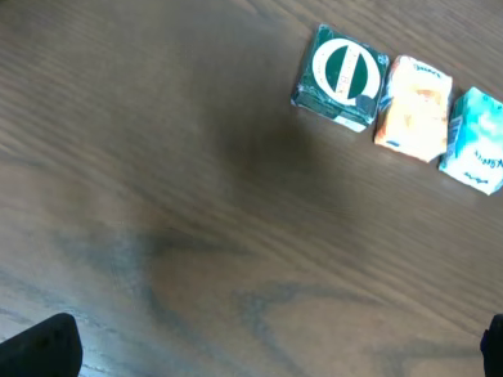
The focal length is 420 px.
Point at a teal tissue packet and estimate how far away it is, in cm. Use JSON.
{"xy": [485, 121], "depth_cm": 33.2}
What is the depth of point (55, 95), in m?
0.275
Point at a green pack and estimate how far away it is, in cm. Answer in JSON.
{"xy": [340, 86], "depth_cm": 30.9}
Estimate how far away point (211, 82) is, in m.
0.308
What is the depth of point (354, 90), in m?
0.311
